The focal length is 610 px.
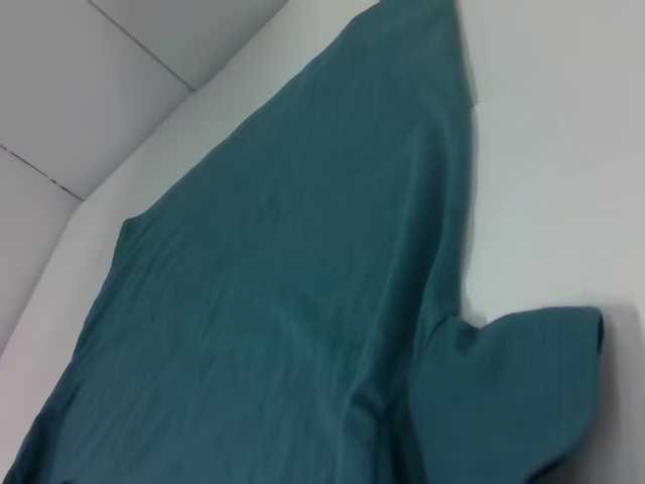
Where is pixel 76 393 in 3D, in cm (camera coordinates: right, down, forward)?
(-24.9, 14.7, 61.0)

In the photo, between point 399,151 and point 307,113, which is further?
point 307,113

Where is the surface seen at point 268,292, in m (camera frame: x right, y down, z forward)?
(-0.043, 0.035, 0.442)

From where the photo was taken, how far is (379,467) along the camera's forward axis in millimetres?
264

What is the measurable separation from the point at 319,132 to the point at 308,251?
15.1 cm

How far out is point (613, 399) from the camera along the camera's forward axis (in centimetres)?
22.4

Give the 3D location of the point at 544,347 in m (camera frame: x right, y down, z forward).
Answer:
(0.087, 0.041, 0.247)

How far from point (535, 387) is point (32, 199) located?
3.748 feet

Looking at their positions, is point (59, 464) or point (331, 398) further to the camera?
point (59, 464)

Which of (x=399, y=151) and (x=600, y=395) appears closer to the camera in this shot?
(x=600, y=395)

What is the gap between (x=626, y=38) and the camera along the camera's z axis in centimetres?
32.7

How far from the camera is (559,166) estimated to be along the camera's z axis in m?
0.307

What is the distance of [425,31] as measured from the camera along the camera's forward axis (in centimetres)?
50.4

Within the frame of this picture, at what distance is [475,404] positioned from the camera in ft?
0.832

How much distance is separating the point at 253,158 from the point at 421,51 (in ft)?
0.709

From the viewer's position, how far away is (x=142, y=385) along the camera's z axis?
508 millimetres

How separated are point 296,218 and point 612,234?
0.261 meters

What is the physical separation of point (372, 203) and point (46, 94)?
2.872 feet

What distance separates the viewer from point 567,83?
1.113ft

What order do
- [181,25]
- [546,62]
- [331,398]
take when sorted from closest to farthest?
1. [331,398]
2. [546,62]
3. [181,25]

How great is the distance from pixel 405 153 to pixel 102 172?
0.919m

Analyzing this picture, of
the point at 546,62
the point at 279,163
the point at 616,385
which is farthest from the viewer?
the point at 279,163

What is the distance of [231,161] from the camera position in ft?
2.215
